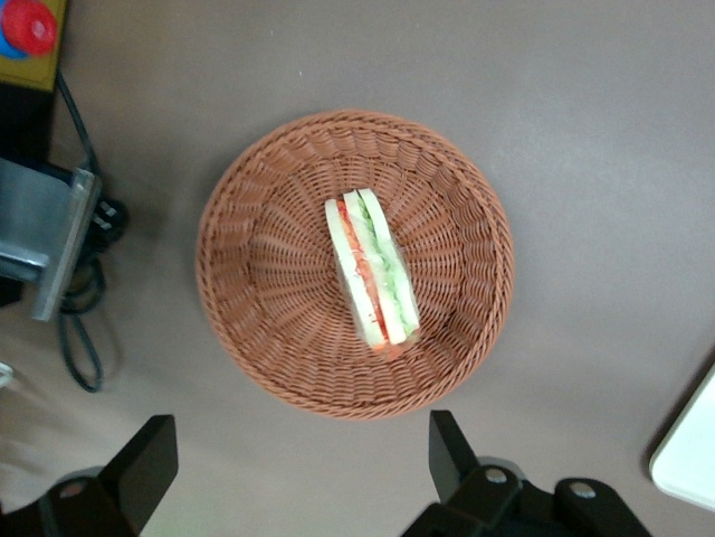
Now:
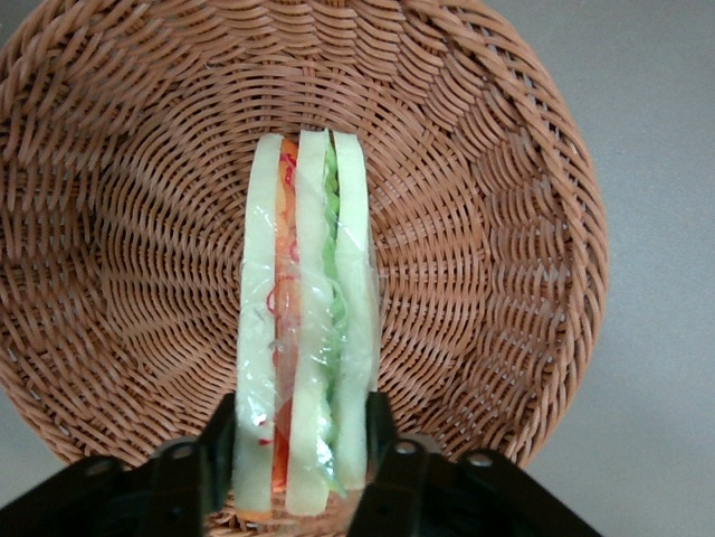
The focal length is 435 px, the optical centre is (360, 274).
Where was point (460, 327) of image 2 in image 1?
[452, 267]
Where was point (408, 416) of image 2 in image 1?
[441, 326]
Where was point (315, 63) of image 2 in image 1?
[339, 159]
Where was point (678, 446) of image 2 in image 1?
[605, 301]
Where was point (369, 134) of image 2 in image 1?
[375, 184]
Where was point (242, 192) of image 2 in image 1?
[320, 231]
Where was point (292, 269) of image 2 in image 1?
[361, 255]
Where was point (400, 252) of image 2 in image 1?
[407, 237]
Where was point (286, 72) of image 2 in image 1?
[326, 167]
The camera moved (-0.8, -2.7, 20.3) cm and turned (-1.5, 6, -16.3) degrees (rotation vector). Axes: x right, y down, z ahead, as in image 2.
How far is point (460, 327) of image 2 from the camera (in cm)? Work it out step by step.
In image 1: (452, 267)
Lens distortion: small
With the camera's turn undone = (452, 267) rotated by (1.5, -6, 16.3) degrees = (406, 275)
Shift in x = 406 − 460 = -54 px
Pixels from centre = 406 − 360 = 46 px
Depth = (focal length × move right − pixels from centre × move ahead) ÷ shift = (435 × (-0.8) − 46 × 20.3) ÷ (-54) = (-348 − 933.8) ÷ (-54) = -1281.8 ÷ (-54) = 23.7 cm
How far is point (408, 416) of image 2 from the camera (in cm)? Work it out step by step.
In image 1: (441, 326)
Lens distortion: small
With the camera's turn undone = (441, 326) rotated by (1.5, -6, 16.3) degrees = (379, 328)
Shift in y = 328 − 416 = -88 px
Pixels from centre = 328 − 274 = 54 px
Depth = (focal length × move down − pixels from centre × move ahead) ÷ shift = (435 × (-2.7) − 54 × 20.3) ÷ (-88) = (-1174.5 − 1096.2) ÷ (-88) = -2270.7 ÷ (-88) = 25.8 cm
